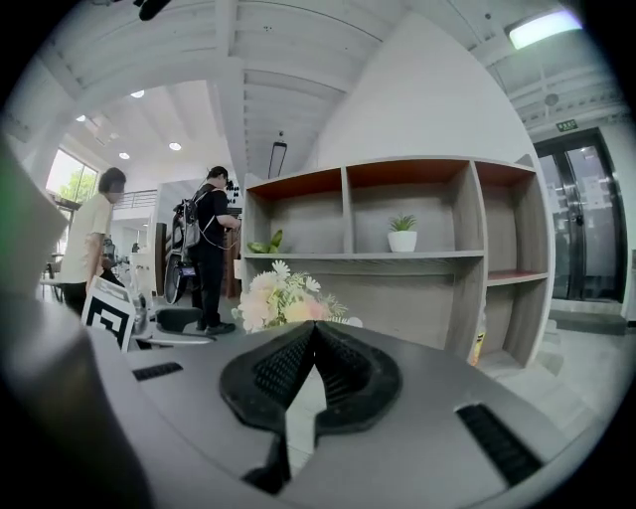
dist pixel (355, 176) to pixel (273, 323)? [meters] 0.387
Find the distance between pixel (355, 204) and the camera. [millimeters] 447
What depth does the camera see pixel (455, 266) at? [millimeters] 332
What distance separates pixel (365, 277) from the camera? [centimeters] 43.2
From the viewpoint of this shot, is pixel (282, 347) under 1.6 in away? no
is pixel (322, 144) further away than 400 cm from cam no
